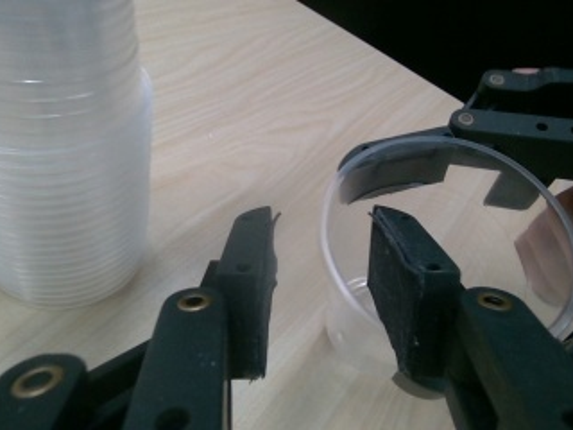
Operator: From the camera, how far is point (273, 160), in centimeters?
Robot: 28.1
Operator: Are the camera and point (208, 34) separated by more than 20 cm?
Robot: Yep.
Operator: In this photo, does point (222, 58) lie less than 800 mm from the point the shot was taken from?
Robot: Yep.
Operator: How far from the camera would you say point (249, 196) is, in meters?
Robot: 0.252
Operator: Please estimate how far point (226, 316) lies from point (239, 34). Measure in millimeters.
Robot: 383
